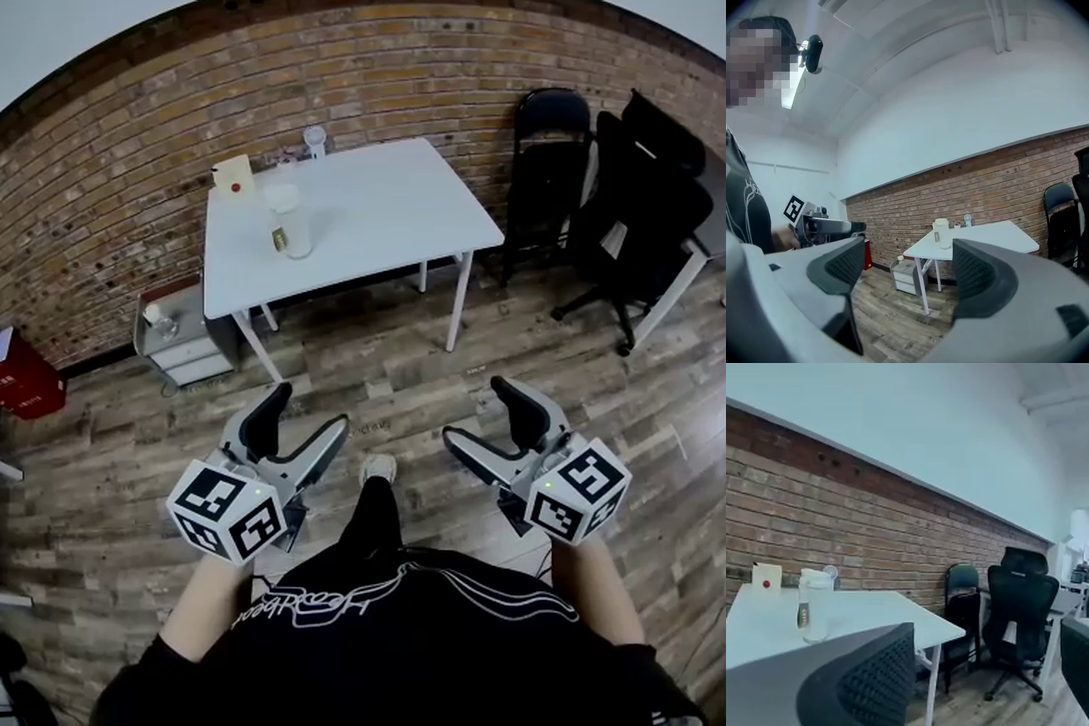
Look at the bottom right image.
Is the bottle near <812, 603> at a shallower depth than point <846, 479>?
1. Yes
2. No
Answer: 1
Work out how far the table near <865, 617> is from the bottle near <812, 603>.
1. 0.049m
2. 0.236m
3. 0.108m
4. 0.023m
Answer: 2
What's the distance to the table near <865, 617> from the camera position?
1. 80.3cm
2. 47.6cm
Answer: 1
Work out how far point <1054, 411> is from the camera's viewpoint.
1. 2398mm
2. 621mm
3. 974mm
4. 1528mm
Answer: 4
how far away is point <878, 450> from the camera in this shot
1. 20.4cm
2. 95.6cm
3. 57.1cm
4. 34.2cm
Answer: 2
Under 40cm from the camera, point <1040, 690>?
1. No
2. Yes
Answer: 1
